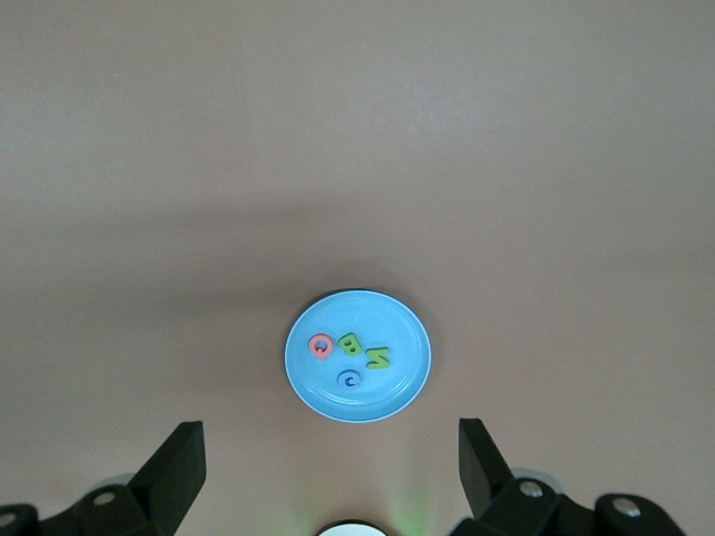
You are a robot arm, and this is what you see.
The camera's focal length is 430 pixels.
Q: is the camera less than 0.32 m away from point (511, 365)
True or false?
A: false
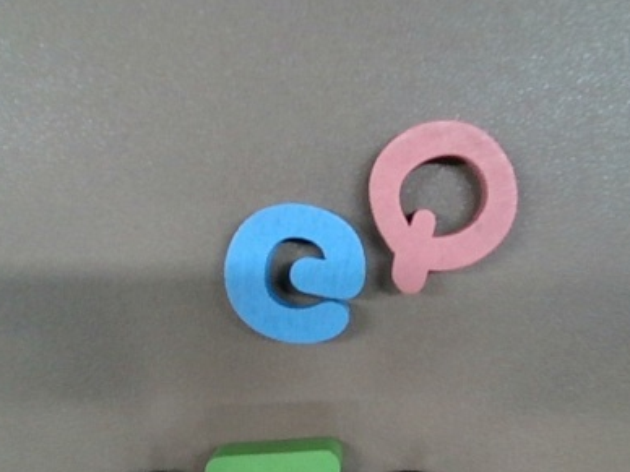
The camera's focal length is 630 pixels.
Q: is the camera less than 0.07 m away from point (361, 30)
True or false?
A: false
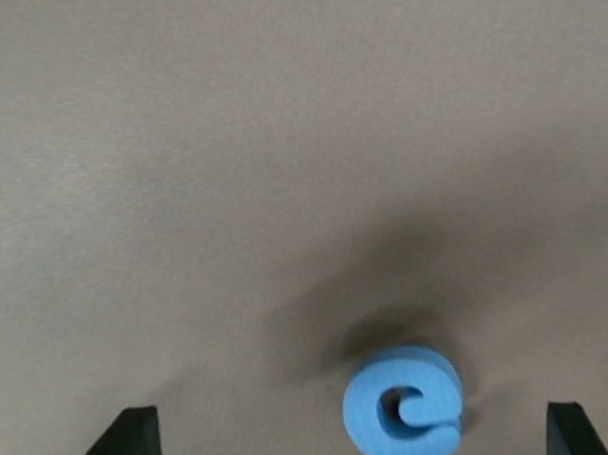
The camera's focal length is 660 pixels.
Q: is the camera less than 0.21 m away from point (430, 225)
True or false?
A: true
